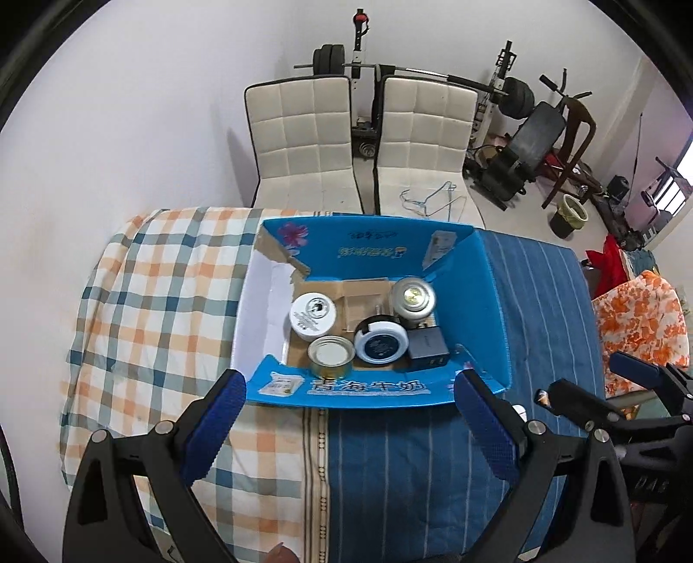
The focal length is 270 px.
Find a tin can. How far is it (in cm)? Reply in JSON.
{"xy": [331, 355], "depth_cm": 35.8}
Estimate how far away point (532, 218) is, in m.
1.541
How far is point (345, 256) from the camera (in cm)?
42.2
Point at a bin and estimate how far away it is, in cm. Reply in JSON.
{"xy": [570, 215], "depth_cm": 126.8}
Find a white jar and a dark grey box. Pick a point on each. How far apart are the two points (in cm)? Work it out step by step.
White jar: at (313, 315), depth ~ 38.3 cm
Dark grey box: at (427, 347), depth ~ 36.1 cm
Offset in the image plane ~ 16.9 cm
Depth offset = 38.3 - 36.1 = 2.2 cm
Distance = sqrt(offset in the image plane**2 + depth offset**2) = sqrt(16.9**2 + 2.2**2) = 17.0 cm
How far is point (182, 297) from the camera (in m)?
0.434
